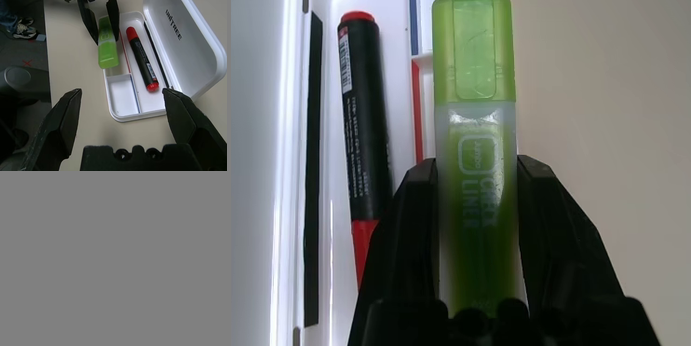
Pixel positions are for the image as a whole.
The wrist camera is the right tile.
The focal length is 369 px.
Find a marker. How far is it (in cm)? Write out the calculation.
Location: (361, 137)
Opposite edges: (345, 149), (388, 145)
Apparent size = √((388 - 345)² + (149 - 145)²) = 43 px
Actual size ≈ 1.7 cm
Distance = focal length × actual size / apparent size = 369 × 1.7 / 43 = 14.6 cm
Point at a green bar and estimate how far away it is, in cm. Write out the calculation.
Location: (471, 117)
Opposite edges: (436, 156), (516, 154)
Apparent size = √((516 - 436)² + (156 - 154)²) = 80 px
Actual size ≈ 2.3 cm
Distance = focal length × actual size / apparent size = 369 × 2.3 / 80 = 10.6 cm
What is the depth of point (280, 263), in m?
0.140
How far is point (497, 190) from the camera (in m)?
0.104
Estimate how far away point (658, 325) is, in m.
0.127
